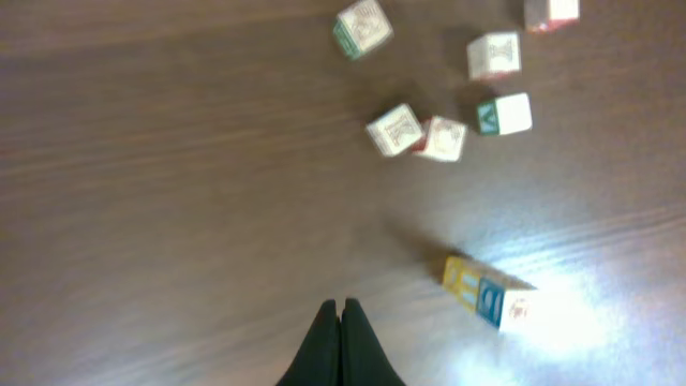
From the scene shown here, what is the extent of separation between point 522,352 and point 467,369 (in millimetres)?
63

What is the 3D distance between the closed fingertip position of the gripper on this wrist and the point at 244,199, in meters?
0.211

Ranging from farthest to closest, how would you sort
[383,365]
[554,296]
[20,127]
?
[554,296]
[20,127]
[383,365]

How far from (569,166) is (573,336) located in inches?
7.11

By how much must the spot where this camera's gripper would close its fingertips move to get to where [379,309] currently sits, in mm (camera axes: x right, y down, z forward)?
(34, 72, 224)

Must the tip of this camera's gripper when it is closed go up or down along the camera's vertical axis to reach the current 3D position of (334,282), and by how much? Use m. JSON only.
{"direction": "down", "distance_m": 0.045}

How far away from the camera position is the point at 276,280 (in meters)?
0.298

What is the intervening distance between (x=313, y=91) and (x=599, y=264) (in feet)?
1.132

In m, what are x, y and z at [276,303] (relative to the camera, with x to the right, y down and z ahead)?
(-0.059, 0.095, 0.300)

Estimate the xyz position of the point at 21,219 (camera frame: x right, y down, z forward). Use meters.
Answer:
(-0.240, 0.019, 0.256)

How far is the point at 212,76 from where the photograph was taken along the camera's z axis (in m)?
0.275

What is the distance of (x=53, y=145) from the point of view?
0.256m

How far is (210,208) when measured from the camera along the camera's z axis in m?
0.283

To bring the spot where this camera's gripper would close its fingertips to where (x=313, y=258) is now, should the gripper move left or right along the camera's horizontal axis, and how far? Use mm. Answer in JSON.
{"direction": "left", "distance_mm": 26}

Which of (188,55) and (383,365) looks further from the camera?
(188,55)

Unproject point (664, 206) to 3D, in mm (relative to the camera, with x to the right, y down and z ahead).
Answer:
(350, 14, 376)

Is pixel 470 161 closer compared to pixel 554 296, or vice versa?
pixel 470 161

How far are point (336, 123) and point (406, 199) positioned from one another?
0.305ft

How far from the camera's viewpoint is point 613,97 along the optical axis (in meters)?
0.352

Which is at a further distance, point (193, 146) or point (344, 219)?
point (344, 219)

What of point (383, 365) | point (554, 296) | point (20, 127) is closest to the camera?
point (383, 365)

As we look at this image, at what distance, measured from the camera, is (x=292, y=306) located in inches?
11.91

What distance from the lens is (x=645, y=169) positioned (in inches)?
14.47

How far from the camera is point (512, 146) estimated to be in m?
0.333

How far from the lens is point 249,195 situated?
0.288 metres

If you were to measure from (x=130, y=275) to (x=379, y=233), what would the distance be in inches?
8.18

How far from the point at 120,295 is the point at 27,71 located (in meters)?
0.179
